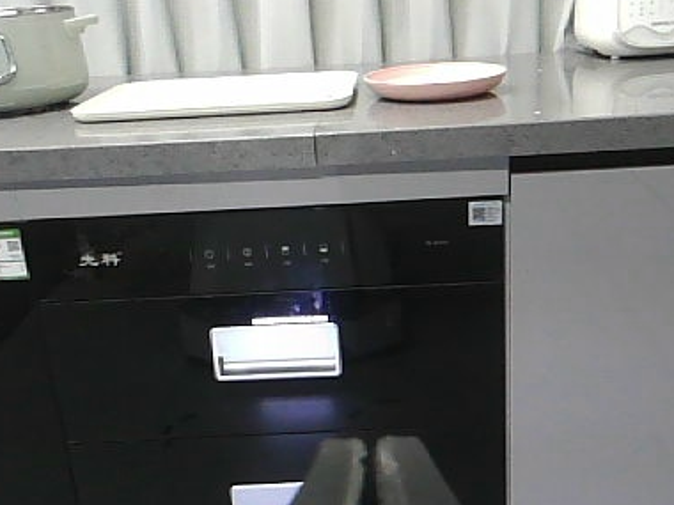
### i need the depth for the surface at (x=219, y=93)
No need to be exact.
1.32 metres.

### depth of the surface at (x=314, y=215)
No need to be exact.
1.08 metres.

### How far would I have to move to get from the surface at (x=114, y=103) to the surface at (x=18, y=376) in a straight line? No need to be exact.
0.40 metres.

